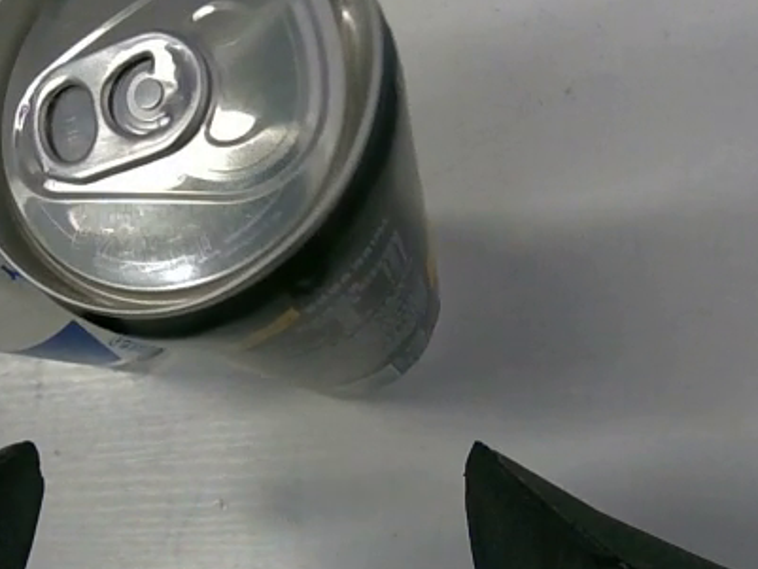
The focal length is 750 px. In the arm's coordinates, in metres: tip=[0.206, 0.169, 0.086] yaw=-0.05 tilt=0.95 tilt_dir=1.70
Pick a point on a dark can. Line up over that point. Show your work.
Dark can: at (199, 178)
Going straight down, the gripper lands at: (327, 447)
Offset right in the image ≈ 0.012 m, after correcting for the viewing angle (in raw pixels, the point is left of the landing spot)
Offset up in the image ≈ 0.039 m
Image right, in the arm's axes = (cos(yaw), sin(yaw)) = (cos(-0.05), sin(-0.05)) = (0.999, -0.050)
Image up, in the arm's axes = (-sin(yaw), cos(yaw)) = (0.050, 0.999)
Move = offset right × image right + offset up × image up = 0.012 × (0.999, -0.050) + 0.039 × (0.050, 0.999) = (0.014, 0.038) m
New position = tip + move = (0.206, 0.169) + (0.014, 0.038) = (0.220, 0.207) m
Length of the move = √(0.014² + 0.038²) = 0.040 m
Lined up before the move (within 0.02 m)? 0.040 ≥ 0.02, so no
